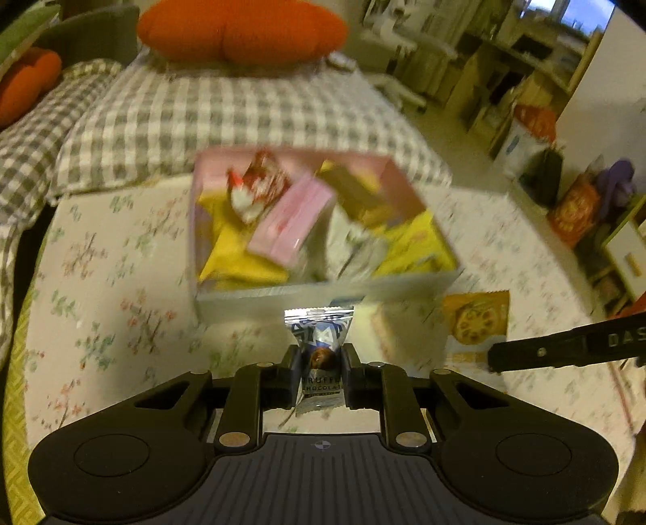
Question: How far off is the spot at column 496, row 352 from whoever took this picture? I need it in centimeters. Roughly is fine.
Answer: roughly 15 cm

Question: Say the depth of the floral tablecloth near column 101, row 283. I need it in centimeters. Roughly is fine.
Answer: roughly 22 cm

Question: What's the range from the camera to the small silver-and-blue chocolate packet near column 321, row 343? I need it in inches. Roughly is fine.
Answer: roughly 6 in

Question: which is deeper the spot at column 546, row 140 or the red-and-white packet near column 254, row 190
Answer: the spot at column 546, row 140

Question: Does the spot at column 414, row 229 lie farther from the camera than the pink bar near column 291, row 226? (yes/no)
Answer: yes

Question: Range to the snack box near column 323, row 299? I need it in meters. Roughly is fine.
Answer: roughly 0.25 m

